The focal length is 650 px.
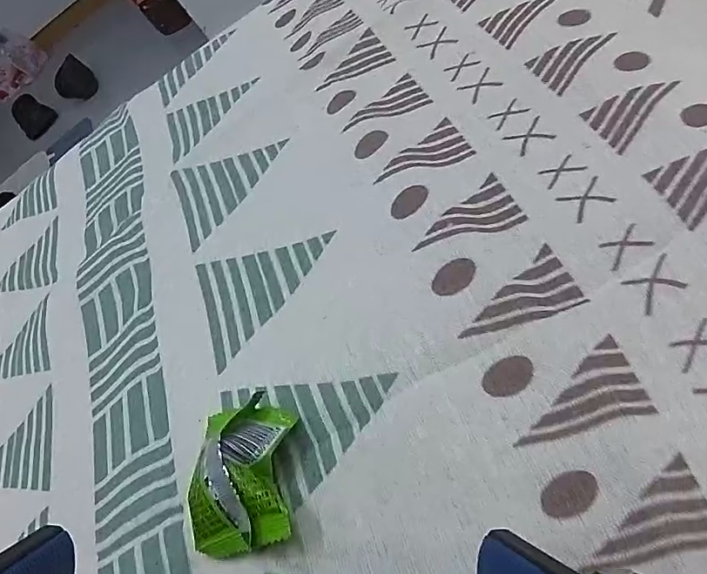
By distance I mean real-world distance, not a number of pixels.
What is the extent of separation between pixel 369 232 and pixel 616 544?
0.161 m

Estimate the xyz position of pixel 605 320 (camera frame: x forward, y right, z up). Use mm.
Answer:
(204, 84, -9)

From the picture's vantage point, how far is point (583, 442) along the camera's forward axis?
0.608 feet

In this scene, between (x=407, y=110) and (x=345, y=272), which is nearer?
(x=345, y=272)

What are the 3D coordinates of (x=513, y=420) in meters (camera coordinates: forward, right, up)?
(0.200, 0.052, -0.041)

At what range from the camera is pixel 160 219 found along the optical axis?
0.362 metres

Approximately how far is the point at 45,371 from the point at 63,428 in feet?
0.167

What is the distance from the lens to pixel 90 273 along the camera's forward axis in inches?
14.61

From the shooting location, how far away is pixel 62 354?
341mm

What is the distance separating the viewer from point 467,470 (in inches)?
7.77

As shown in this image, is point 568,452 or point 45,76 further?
point 45,76

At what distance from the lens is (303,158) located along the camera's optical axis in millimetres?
326

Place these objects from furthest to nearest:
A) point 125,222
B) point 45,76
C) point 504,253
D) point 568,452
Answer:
point 45,76
point 125,222
point 504,253
point 568,452

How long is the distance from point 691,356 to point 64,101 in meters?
2.028

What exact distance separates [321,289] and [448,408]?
0.273 feet

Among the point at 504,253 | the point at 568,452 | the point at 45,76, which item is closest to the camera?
the point at 568,452

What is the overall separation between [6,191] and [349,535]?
5.716 feet

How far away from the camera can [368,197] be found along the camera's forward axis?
0.941 ft

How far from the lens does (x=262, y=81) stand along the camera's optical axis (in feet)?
1.277

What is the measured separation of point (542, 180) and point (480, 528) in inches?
5.31

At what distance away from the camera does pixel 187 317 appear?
302 millimetres

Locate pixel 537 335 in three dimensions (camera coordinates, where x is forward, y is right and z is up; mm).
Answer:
(213, 62, -15)

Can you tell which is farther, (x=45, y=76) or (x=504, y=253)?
(x=45, y=76)
